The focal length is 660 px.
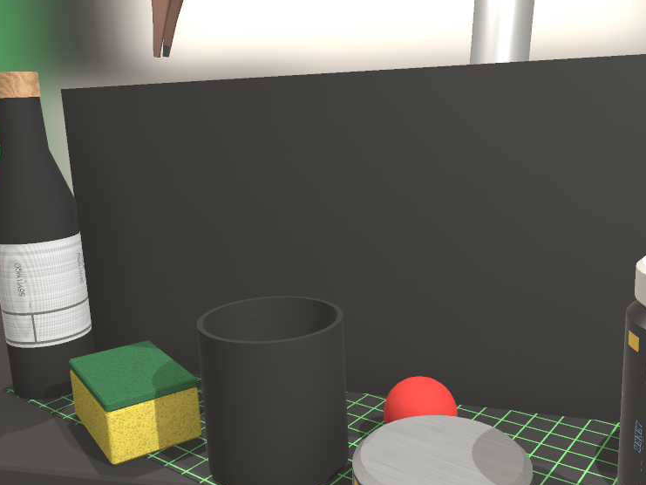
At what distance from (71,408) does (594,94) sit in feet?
1.300

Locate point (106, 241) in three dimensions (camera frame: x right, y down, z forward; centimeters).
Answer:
(-16.8, -0.1, 51.3)

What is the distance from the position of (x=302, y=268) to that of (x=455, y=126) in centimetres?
14.2

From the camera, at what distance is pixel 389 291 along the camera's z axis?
441 mm

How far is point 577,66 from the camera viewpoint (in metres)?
0.372

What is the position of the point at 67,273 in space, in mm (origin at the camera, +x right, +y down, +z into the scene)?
(-183, 22, 473)

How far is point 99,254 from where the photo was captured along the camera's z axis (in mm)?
518

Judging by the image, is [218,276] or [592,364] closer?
[592,364]

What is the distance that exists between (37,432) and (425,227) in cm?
28.6

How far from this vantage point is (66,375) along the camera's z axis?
48.1 centimetres

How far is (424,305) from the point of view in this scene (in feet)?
1.425

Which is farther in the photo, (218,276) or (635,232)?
(218,276)

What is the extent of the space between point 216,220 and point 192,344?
102 millimetres

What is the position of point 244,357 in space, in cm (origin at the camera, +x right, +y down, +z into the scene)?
(-4.0, 5.8, 33.2)

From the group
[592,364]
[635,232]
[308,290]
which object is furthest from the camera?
[308,290]

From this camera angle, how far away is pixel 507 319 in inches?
16.41

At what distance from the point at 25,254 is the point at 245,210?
6.06 inches

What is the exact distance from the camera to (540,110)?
1.260 feet

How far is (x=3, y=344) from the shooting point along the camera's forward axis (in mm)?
600

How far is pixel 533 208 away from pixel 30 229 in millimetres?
333

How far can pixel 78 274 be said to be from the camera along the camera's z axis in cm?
48.4

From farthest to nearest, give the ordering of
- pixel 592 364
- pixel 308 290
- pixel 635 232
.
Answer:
1. pixel 308 290
2. pixel 592 364
3. pixel 635 232
